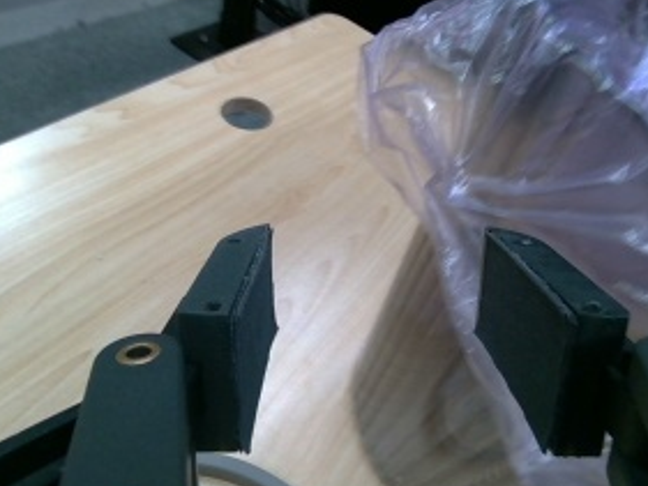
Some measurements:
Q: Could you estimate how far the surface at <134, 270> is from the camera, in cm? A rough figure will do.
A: 35
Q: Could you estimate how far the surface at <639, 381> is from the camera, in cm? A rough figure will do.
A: 7
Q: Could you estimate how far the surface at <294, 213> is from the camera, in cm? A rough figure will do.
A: 41
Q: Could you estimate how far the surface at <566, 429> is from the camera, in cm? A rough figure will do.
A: 8
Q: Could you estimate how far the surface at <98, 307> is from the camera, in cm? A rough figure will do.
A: 32
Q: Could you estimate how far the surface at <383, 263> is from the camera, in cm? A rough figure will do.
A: 40
